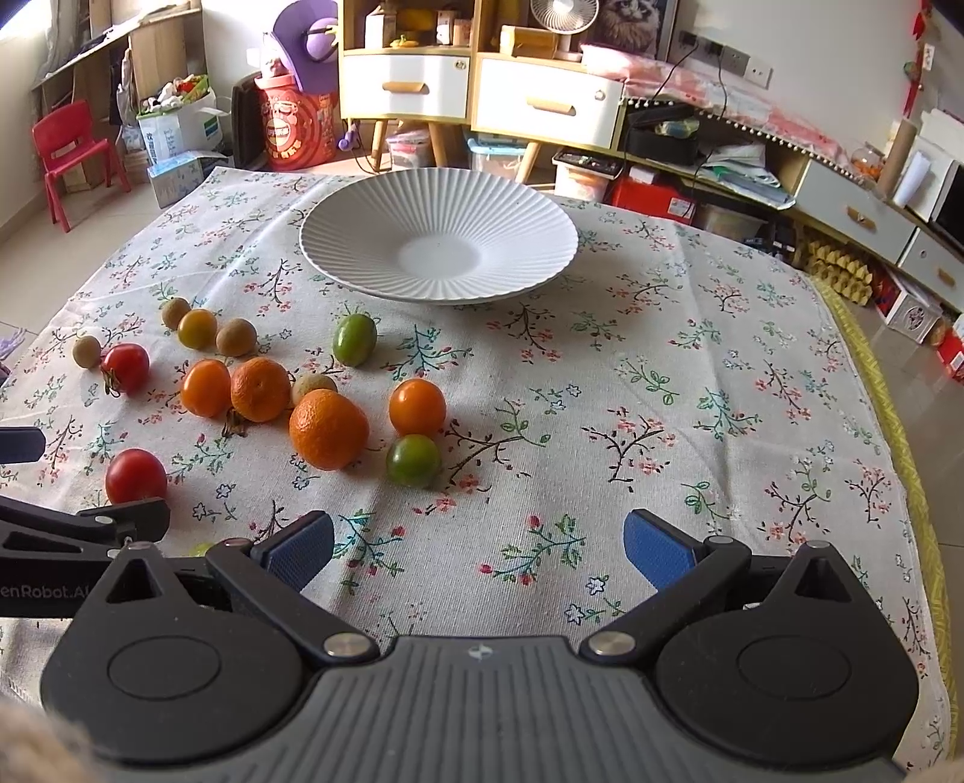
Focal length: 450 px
The green tomato at (413,461) measures three centimetres across.
